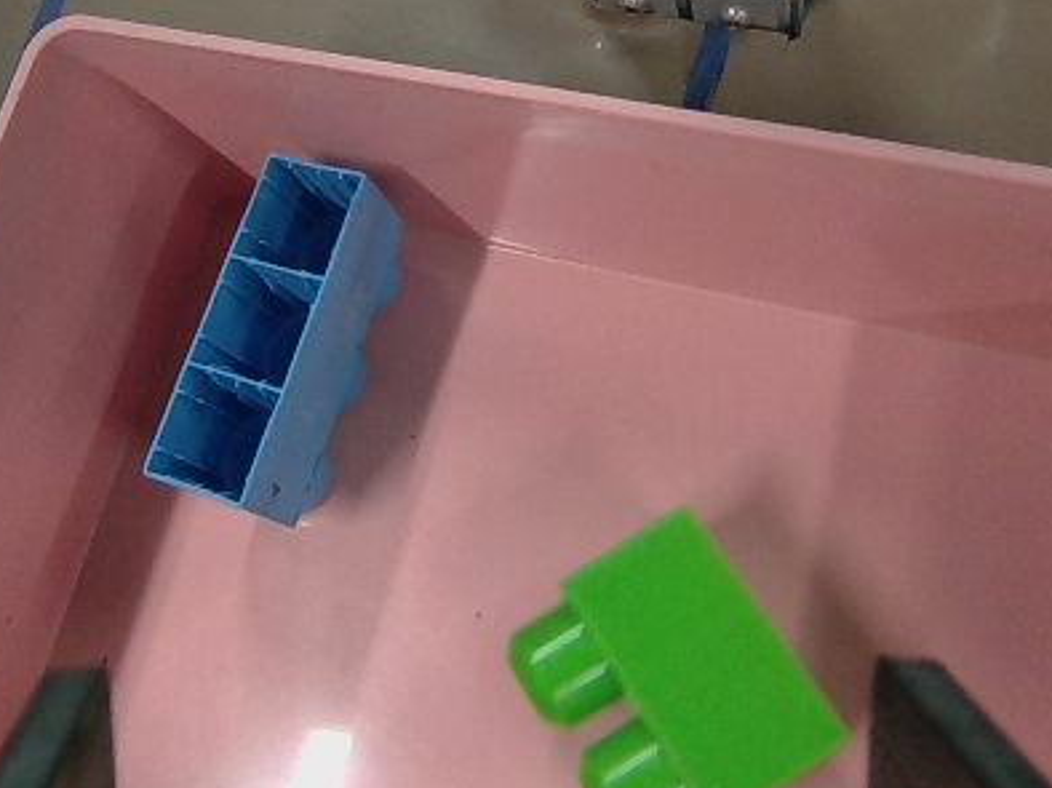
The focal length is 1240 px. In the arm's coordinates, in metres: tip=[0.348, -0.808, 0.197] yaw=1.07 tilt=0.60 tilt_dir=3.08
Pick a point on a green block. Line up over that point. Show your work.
Green block: pixel (658, 629)
Where the gripper would land: (631, 736)
Error right in the image: about 0.009 m
Error up in the image: about 0.023 m
Image right, in the arm's axes = (cos(yaw), sin(yaw)) = (cos(1.07), sin(1.07)) = (0.480, 0.877)
Image up, in the arm's axes = (-sin(yaw), cos(yaw)) = (-0.877, 0.480)
Move = error right * image right + error up * image up = 0.009 * (0.480, 0.877) + 0.023 * (-0.877, 0.480) = (-0.016, 0.019) m
Target = tip + move = (0.348, -0.808) + (-0.016, 0.019) = (0.332, -0.789) m
Length of the move = sqrt((-0.016)^2 + 0.019^2) = 0.025 m
Already lined up (within 0.02 m)? 0.025 >= 0.02, so no
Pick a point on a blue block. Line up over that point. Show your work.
Blue block: pixel (319, 204)
Where the gripper would land: (631, 736)
Error right in the image: about -0.077 m
Error up in the image: about 0.149 m
Image right, in the arm's axes = (cos(yaw), sin(yaw)) = (cos(1.07), sin(1.07)) = (0.480, 0.877)
Image up, in the arm's axes = (-sin(yaw), cos(yaw)) = (-0.877, 0.480)
Move = error right * image right + error up * image up = -0.077 * (0.480, 0.877) + 0.149 * (-0.877, 0.480) = (-0.168, 0.004) m
Target = tip + move = (0.348, -0.808) + (-0.168, 0.004) = (0.180, -0.804) m
Length of the move = sqrt((-0.168)^2 + 0.004^2) = 0.168 m
Already lined up (within 0.02 m)? 0.168 >= 0.02, so no
